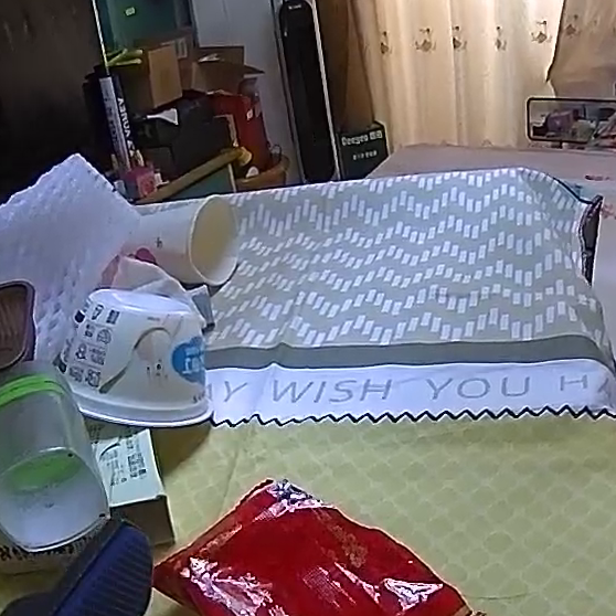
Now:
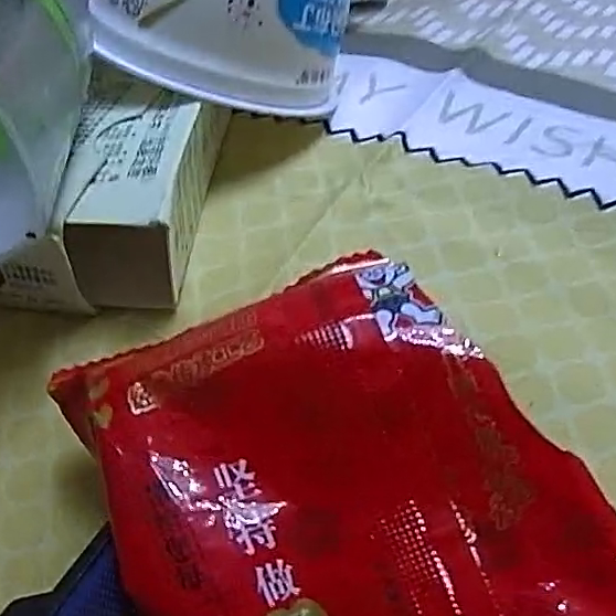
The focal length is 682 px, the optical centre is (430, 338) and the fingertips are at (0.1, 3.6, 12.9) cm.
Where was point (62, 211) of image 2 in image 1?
[108, 501]
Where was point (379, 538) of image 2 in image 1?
[311, 585]
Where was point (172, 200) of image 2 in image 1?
[161, 483]
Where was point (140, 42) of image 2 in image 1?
[104, 401]
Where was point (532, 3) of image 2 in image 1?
[307, 295]
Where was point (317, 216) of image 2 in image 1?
[229, 475]
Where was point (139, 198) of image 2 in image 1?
[144, 485]
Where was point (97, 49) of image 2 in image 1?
[82, 410]
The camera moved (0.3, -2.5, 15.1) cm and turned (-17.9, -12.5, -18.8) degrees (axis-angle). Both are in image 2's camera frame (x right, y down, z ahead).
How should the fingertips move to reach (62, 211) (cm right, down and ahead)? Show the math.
Match in image 1: (108, 501)
Lens distortion: too large to triangulate
Depth by eye ~ 13.7 cm
Right of the camera ~ -8.4 cm
Down from the camera ~ -2.9 cm
From the fingertips = (right, down, depth) - fingertips = (-8.4, -2.9, 13.7) - (0.1, 3.6, 12.9) = (-8.5, -6.5, 0.8) cm
Between the fingers? no
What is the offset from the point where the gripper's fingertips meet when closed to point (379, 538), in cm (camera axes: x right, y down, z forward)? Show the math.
Match in image 1: (311, 585)
Lens distortion: too large to triangulate
Depth by eye ~ 9.5 cm
Right of the camera = (x - centre x) * depth / focal length = (379 - 430) * 9.5 / 682 = -0.7 cm
Down from the camera = (y - centre y) * depth / focal length = (538 - 338) * 9.5 / 682 = 2.8 cm
From the fingertips = (right, down, depth) - fingertips = (-0.7, 2.8, 9.5) - (0.1, 3.6, 12.9) = (-0.8, -0.8, -3.4) cm
Between the fingers? maybe
